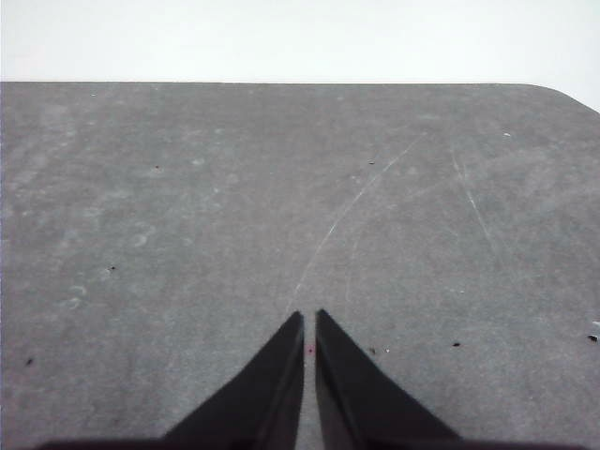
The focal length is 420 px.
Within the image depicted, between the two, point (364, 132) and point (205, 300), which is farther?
point (364, 132)

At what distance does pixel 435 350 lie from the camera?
261mm

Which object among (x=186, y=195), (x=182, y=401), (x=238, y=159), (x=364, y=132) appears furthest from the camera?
(x=364, y=132)

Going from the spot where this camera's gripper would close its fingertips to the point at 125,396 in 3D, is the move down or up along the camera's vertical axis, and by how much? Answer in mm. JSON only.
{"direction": "down", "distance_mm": 63}

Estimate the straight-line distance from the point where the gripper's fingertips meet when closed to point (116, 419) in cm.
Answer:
15.2

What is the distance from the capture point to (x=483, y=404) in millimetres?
233

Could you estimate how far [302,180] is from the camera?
42.8cm

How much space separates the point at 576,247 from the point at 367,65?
438 mm

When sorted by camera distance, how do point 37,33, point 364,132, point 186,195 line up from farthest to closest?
point 37,33, point 364,132, point 186,195

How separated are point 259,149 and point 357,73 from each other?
28.4 centimetres

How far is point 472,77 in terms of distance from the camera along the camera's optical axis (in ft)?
2.273

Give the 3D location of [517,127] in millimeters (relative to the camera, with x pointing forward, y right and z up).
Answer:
(573, 282, 131)

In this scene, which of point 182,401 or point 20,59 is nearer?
point 182,401

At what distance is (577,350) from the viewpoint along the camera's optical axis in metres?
0.266

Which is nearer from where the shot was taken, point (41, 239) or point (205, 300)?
point (205, 300)

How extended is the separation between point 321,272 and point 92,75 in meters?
0.542

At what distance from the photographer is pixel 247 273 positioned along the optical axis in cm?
31.1

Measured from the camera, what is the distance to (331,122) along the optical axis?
0.558 metres

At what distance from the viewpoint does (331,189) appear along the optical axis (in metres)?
0.416

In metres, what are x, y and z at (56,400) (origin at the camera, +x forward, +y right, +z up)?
(0.223, -0.132, -0.093)

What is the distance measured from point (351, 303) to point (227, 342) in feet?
0.286

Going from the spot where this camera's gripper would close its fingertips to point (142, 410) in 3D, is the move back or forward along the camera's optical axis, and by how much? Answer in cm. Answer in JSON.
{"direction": "forward", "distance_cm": 9.8}

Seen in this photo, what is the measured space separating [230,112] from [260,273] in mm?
333

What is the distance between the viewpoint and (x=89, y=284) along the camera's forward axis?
294 millimetres

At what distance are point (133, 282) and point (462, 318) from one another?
227 millimetres

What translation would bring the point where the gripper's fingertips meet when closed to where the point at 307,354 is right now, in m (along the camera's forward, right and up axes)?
(0.133, -0.001, -0.050)

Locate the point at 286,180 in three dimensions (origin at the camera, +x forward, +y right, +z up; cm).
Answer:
(42.6, -2.1, 4.4)
